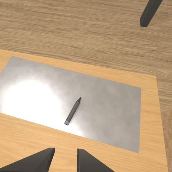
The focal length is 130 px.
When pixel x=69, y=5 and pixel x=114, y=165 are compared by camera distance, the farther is pixel x=69, y=5.
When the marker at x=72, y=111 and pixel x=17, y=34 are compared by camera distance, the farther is pixel x=17, y=34.
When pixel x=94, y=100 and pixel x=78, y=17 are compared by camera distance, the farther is pixel x=78, y=17.
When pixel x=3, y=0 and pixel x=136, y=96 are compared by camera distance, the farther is pixel x=3, y=0.
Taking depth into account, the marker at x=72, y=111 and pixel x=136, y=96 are 22.1cm apart.
